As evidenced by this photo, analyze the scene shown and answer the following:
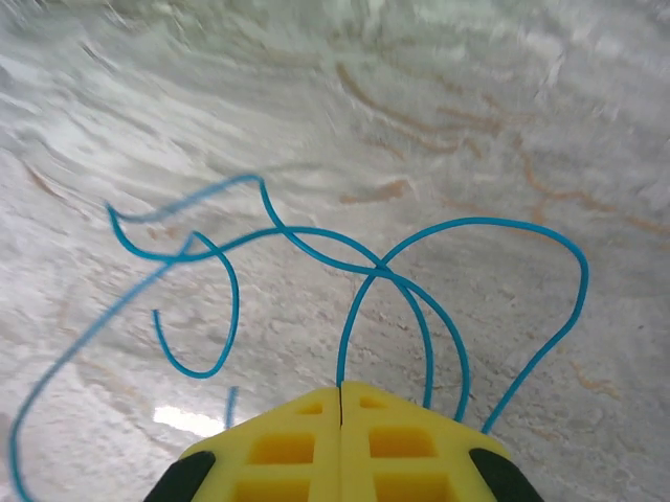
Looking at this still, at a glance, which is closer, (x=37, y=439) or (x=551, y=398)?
(x=551, y=398)

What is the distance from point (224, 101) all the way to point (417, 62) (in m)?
0.072

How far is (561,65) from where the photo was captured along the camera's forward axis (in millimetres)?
132

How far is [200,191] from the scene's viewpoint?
5.99 inches

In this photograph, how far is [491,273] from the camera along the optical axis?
13.1 centimetres

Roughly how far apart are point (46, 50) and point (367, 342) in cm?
17.9

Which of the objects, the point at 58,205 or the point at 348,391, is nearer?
the point at 348,391

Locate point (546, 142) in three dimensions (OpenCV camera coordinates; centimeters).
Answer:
(6.8, -3.5, 13.1)

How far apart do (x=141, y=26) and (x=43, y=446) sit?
0.554 ft

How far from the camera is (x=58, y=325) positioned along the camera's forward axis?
0.519 feet

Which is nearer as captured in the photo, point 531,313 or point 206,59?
point 531,313

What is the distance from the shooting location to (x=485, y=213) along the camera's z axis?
13.3 cm

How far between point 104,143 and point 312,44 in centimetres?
9.1

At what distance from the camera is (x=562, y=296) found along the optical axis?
12.6 cm

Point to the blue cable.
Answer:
[379, 272]

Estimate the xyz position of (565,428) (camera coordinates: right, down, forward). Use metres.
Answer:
(0.070, 0.054, 0.123)

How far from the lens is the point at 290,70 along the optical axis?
0.491 feet

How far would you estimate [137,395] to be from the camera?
14.9cm
